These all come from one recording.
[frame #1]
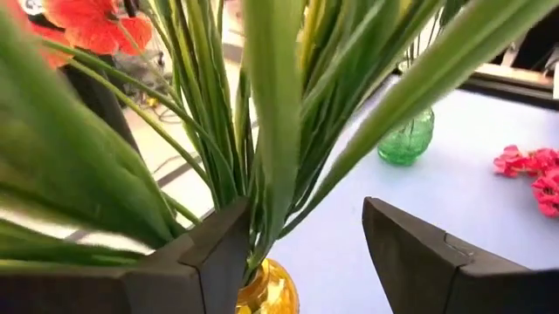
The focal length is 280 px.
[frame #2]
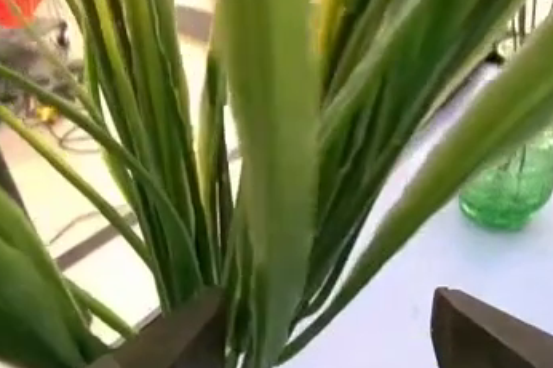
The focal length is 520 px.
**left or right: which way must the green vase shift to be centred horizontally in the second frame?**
Left

